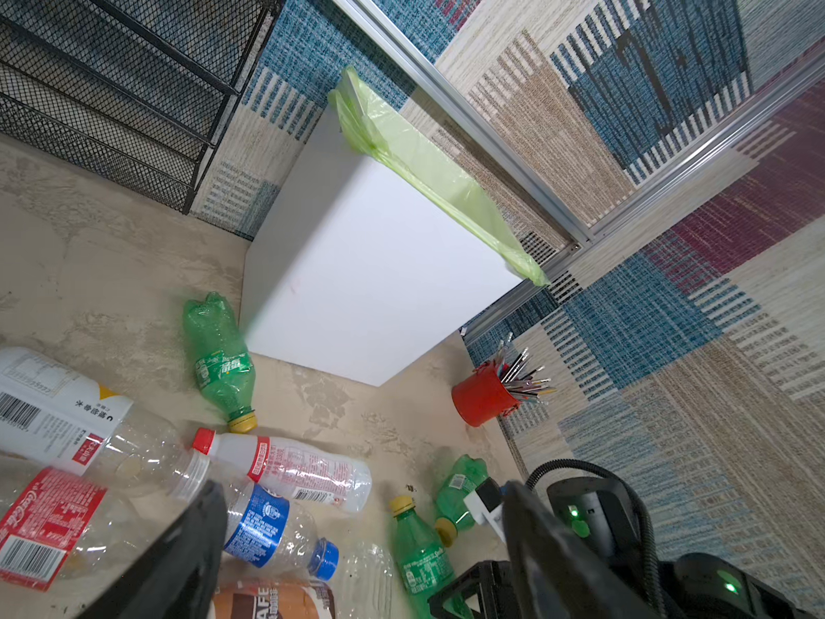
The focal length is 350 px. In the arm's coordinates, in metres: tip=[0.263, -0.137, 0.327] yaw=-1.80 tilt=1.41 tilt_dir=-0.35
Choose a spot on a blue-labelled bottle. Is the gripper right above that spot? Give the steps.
Blue-labelled bottle: pixel (258, 527)
Going straight down, the gripper lands: below the picture
Error right in the picture ≈ 0.081 m
Error up in the picture ≈ 0.086 m
Picture right, in the arm's axes = (cos(yaw), sin(yaw)) = (cos(-1.80), sin(-1.80)) = (-0.227, -0.974)
Picture up, in the arm's axes = (-sin(yaw), cos(yaw)) = (0.974, -0.227)
Move = error right × picture right + error up × picture up = 0.081 × (-0.227, -0.974) + 0.086 × (0.974, -0.227) = (0.065, -0.098) m
Goal = tip + move = (0.263, -0.137) + (0.065, -0.098) = (0.328, -0.235) m
Distance to move = √(0.065² + (-0.098)²) = 0.118 m
Lined up (within 0.02 m)? 0.118 ≥ 0.02, so no
